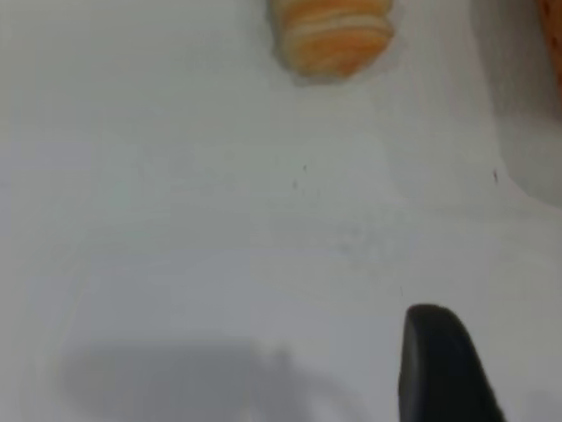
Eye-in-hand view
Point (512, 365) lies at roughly 15.5 in from the camera.
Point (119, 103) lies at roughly 15.7 in from the camera.
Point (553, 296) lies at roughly 15.9 in from the camera.
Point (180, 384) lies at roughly 14.7 in from the camera.
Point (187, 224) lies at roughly 15.4 in from the camera.
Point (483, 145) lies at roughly 16.4 in from the camera.
